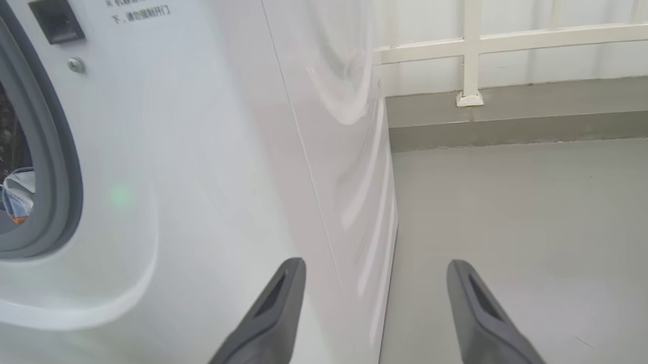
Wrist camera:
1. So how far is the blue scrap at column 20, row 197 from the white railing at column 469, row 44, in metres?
Around 0.954m.
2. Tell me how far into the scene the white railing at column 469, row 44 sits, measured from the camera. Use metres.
The depth is 0.955m.
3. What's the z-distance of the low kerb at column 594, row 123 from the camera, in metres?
Approximately 0.831m.
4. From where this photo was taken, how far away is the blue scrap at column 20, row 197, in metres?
The blue scrap at column 20, row 197 sits about 0.367m away.
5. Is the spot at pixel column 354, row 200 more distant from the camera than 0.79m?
No.
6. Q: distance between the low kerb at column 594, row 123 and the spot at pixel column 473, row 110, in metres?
That's roughly 0.290m.
